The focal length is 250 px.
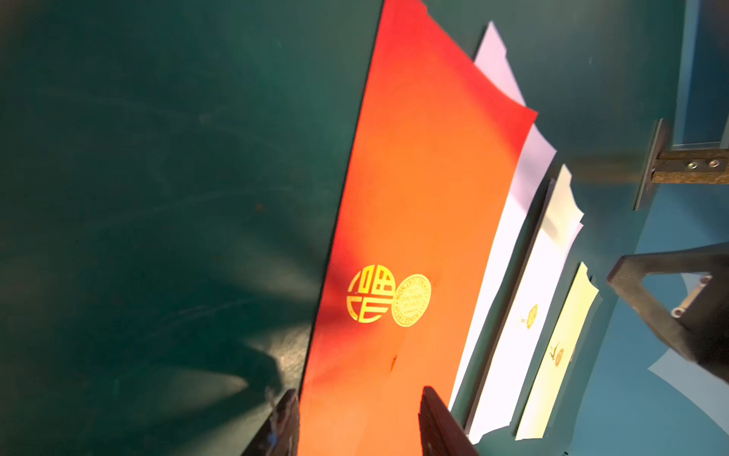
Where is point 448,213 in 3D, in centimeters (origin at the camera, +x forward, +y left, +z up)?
(13.3, -4.7, 1.7)

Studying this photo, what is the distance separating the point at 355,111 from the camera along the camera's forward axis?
0.090 meters

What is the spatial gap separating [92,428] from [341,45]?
12.4cm

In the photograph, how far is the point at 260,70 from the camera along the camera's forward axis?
0.071 meters

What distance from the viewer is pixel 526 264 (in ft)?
0.662

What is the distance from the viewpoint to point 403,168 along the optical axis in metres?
0.108

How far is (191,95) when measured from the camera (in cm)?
6.4

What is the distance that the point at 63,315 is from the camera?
59 mm

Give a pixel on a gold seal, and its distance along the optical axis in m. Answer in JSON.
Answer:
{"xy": [410, 300], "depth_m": 0.130}

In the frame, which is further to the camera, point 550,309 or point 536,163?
point 550,309

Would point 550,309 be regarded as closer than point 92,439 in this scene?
No

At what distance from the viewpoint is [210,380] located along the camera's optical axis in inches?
3.21

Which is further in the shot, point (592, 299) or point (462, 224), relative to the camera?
point (592, 299)

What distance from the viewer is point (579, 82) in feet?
0.634

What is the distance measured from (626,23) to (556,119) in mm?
141

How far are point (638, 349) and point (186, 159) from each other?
0.848 metres

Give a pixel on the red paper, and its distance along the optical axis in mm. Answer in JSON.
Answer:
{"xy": [426, 198], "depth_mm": 121}

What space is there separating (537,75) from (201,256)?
7.86 inches

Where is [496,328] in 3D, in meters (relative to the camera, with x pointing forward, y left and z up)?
(0.202, -0.108, -0.059)
